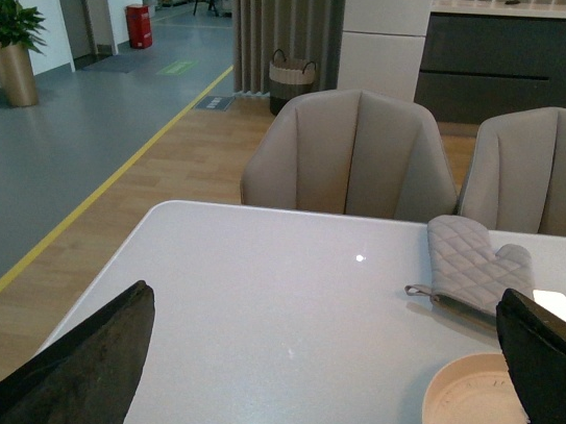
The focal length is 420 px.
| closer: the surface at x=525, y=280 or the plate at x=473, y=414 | plate at x=473, y=414 |
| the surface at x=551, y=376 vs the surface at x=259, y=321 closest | surface at x=551, y=376 |
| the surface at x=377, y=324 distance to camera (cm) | 55.7 |
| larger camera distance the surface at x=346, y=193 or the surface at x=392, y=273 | surface at x=346, y=193 |
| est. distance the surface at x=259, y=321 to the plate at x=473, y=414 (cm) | 27.3 |
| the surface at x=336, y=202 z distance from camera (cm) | 92.4 |
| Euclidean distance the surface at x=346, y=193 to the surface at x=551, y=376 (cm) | 84.5 |
